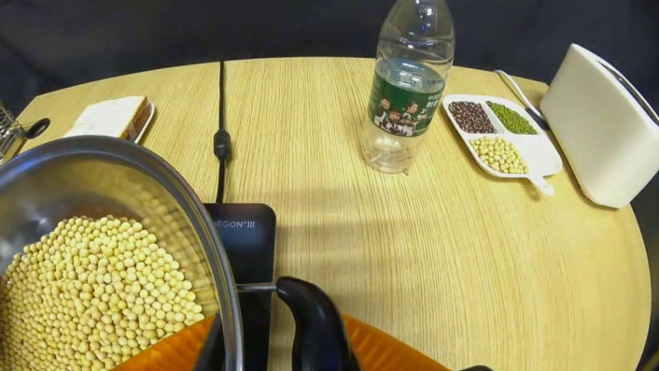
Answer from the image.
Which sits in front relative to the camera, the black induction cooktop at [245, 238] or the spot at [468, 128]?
The black induction cooktop at [245, 238].
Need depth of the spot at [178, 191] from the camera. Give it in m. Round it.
0.13 m.
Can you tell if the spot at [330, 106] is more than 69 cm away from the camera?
No.
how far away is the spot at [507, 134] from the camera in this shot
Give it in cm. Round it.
34 cm.
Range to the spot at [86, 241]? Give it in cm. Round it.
16 cm.
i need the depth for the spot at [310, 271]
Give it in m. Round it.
0.22 m.
